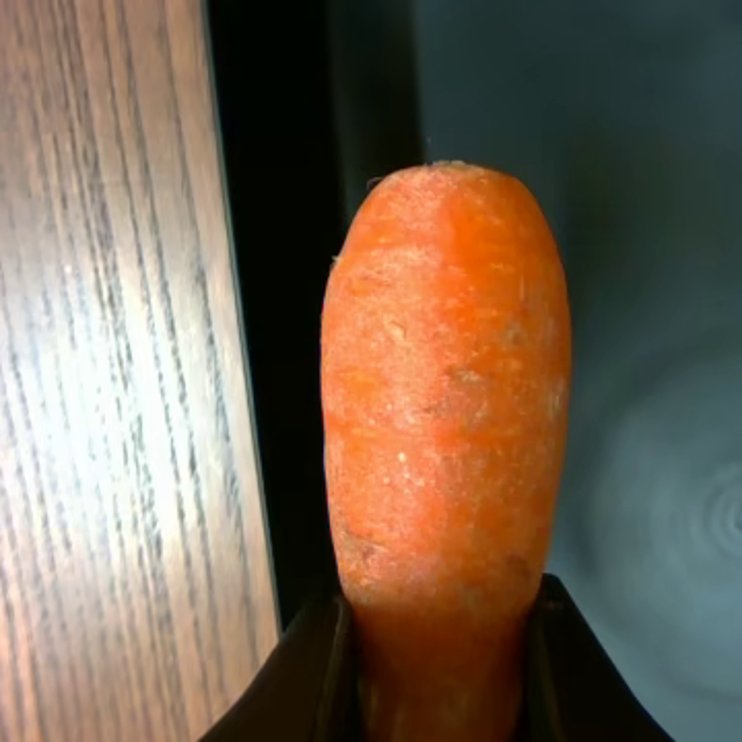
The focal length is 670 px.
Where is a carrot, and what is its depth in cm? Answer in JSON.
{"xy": [444, 310], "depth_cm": 7.0}
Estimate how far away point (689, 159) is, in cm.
13.4
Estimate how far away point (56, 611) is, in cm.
15.9
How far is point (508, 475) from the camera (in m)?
0.07
